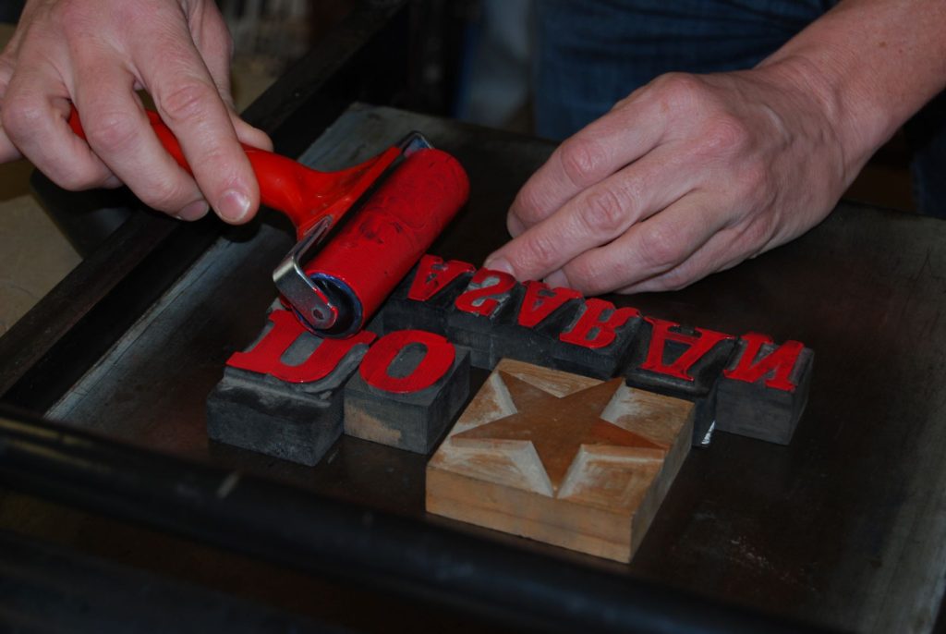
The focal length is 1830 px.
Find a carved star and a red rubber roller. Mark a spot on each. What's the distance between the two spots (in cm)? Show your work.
Carved star: at (558, 424), depth ≈ 65.7 cm
Red rubber roller: at (364, 237), depth ≈ 70.8 cm
Difference in the image plane ≈ 10.1 cm
Depth difference = 70.8 - 65.7 = 5.1 cm
Straight-line distance = √(difference in the image plane² + depth difference²) = √(10.1² + 5.1²) = 11.3 cm
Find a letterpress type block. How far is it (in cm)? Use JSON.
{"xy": [285, 392], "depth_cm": 67.8}
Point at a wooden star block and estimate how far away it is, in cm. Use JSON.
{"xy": [561, 459], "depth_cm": 64.0}
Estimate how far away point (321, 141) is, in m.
0.871
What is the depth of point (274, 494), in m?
0.531
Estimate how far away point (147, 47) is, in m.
0.757
